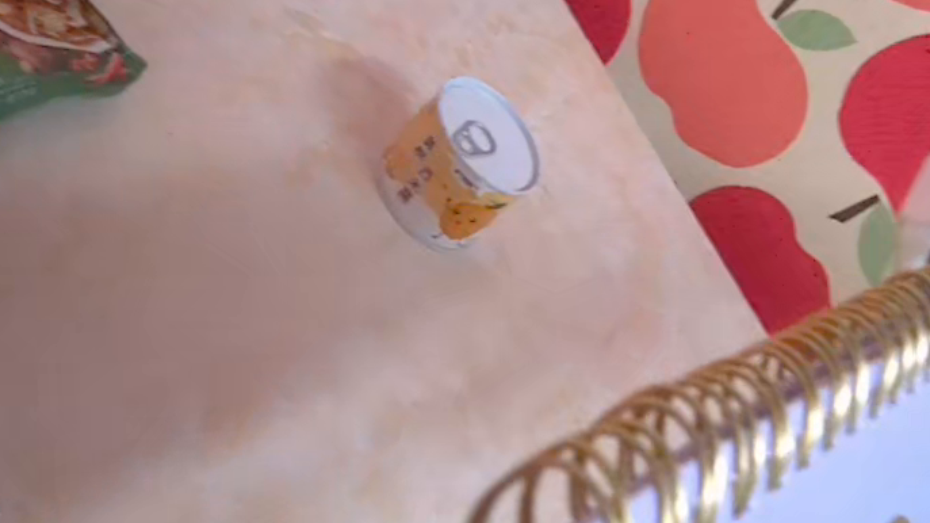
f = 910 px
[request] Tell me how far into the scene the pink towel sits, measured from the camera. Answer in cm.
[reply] Not found
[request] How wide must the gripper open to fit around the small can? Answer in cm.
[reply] 9.3 centimetres
